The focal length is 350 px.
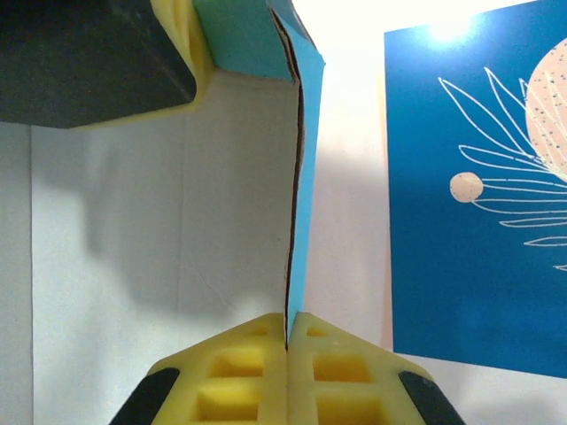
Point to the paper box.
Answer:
(303, 204)

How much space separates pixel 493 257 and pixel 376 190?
0.157 metres

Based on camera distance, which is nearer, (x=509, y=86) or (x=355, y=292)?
(x=509, y=86)

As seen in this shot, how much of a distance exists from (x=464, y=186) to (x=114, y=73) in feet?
1.378

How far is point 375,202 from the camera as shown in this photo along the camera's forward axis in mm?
455

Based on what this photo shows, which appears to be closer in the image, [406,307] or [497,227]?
[497,227]

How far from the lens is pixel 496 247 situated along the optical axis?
407 millimetres

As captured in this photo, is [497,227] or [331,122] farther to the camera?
[331,122]

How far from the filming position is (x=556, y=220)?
37.9 centimetres

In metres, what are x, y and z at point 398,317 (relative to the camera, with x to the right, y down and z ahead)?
(0.158, 0.142, 0.470)

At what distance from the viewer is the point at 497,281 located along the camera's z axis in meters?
0.413

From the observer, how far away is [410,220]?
1.446ft

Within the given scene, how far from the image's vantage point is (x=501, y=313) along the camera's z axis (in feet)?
1.370

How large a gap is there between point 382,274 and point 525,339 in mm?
180

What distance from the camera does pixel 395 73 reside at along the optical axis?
1.368 ft

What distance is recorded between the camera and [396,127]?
0.428 metres

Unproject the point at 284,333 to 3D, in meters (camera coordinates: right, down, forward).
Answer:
(0.001, 0.028, 0.081)

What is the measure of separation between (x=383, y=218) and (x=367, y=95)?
0.158 metres
